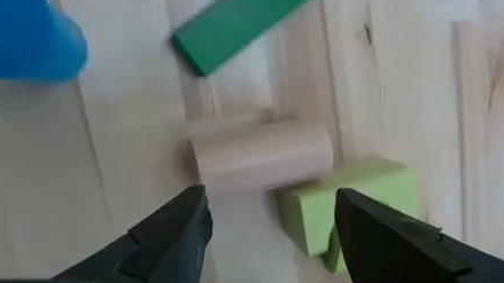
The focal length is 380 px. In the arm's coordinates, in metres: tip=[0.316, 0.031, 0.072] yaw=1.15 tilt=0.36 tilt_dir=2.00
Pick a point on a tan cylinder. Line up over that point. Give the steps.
Tan cylinder: pixel (260, 155)
Spot straight below the gripper: (237, 170)
Error right in the picture ≈ 0.009 m
Error up in the picture ≈ 0.006 m
Picture right, in the arm's axes = (cos(yaw), sin(yaw)) = (cos(1.15), sin(1.15)) = (0.408, 0.913)
Picture up, in the arm's axes = (-sin(yaw), cos(yaw)) = (-0.913, 0.408)
Move = error right · picture right + error up · picture up = 0.009 · (0.408, 0.913) + 0.006 · (-0.913, 0.408) = (-0.002, 0.011) m
Target = tip + move = (0.316, 0.031) + (-0.002, 0.011) = (0.314, 0.042) m
Length of the move = √((-0.002)² + 0.011²) = 0.011 m
Lined up before moving (within 0.02 m)? 0.011 < 0.02, so yes
